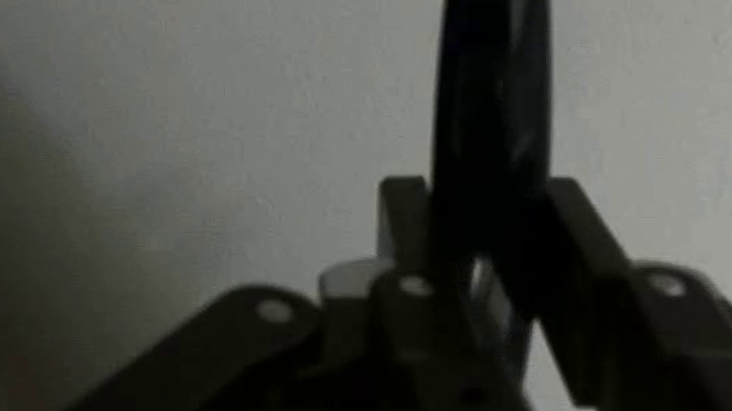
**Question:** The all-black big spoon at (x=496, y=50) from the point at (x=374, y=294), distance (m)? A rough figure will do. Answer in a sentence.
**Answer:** The Euclidean distance from the all-black big spoon at (x=496, y=50) to the point at (x=374, y=294) measures 0.04 m.

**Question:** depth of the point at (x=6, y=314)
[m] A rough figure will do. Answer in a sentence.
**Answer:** The estimated depth of the point at (x=6, y=314) from the camera is 0.89 m.

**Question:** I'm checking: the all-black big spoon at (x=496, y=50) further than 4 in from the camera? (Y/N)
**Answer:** Y

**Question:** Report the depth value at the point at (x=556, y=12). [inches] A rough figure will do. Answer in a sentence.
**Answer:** Along the camera's viewing axis, the point at (x=556, y=12) is 21 in out.

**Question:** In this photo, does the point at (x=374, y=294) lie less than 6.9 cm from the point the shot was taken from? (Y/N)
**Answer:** N

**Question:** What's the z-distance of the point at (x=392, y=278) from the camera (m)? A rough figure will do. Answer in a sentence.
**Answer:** From the lens, the point at (x=392, y=278) is about 0.13 m away.

